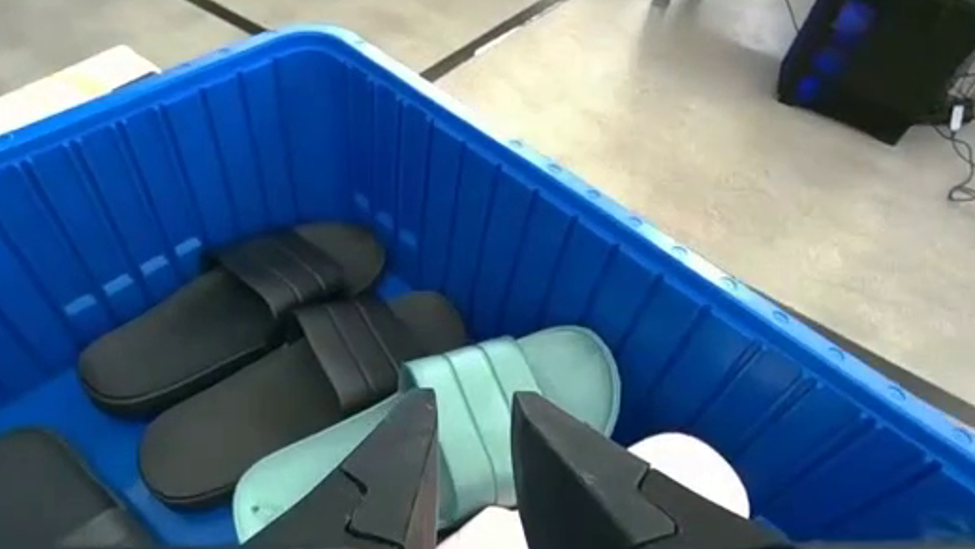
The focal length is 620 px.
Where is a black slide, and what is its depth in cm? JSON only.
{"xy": [205, 331], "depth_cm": 51.3}
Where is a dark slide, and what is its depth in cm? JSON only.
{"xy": [34, 502], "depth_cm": 39.9}
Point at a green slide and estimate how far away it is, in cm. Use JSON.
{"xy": [557, 363], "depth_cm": 39.9}
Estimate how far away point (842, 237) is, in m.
2.17
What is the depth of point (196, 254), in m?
0.54
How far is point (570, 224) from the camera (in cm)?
39.1
